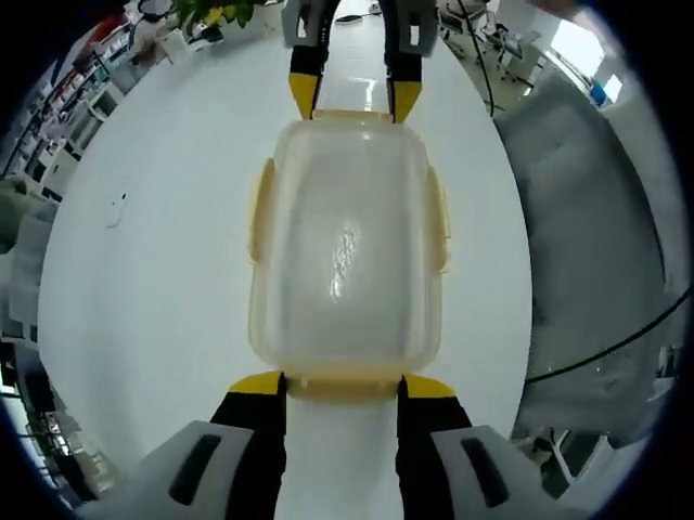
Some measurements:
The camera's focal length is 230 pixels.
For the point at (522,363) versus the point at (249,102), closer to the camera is the point at (522,363).
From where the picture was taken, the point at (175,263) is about twenty-one centimetres away.
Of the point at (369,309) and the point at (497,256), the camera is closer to the point at (369,309).
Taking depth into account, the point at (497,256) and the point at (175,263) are thirty-five centimetres apart.
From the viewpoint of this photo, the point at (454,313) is nineteen centimetres away.
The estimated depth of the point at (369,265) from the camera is seventeen centimetres.
